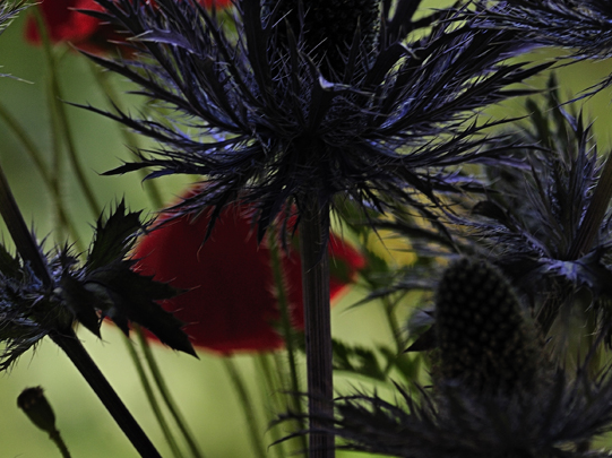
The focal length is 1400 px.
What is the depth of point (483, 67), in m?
0.257
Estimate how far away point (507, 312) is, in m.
0.236
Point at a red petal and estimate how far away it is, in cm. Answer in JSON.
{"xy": [227, 281], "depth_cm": 31.6}
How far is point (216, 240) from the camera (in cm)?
32.1
